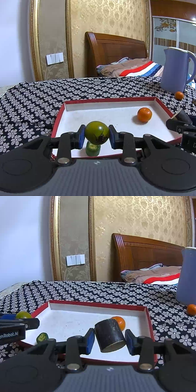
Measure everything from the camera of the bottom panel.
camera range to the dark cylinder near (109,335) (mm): 124
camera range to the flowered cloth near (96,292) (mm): 542
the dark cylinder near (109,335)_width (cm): 3
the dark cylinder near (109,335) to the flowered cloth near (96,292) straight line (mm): 427
